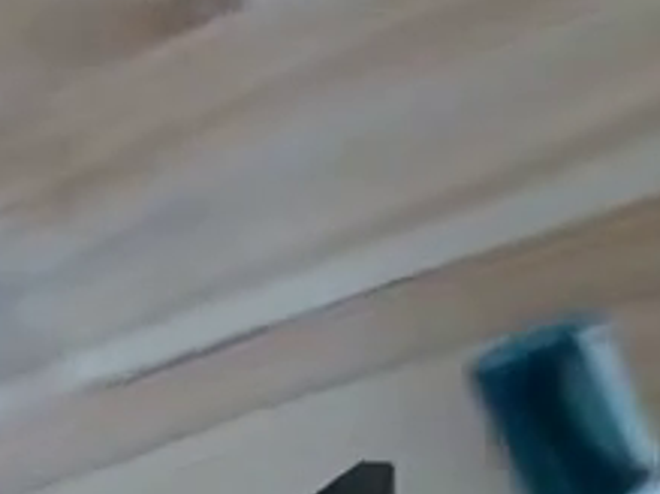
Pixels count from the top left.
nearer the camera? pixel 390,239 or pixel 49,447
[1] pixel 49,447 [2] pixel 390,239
[2] pixel 390,239
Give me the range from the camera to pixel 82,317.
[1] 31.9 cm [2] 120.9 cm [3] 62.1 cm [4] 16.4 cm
[4] 16.4 cm
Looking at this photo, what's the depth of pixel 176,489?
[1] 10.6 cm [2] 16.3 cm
[2] 16.3 cm
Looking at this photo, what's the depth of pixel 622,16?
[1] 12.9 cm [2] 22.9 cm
[1] 12.9 cm
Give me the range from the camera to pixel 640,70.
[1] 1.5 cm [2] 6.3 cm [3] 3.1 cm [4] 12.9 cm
[4] 12.9 cm
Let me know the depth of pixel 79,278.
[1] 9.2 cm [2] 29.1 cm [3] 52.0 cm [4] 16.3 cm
[4] 16.3 cm
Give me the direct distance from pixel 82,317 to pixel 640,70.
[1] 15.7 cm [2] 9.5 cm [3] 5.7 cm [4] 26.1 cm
[2] 9.5 cm
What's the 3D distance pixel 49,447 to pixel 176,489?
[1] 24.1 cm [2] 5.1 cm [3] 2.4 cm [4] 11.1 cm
[3] 2.4 cm
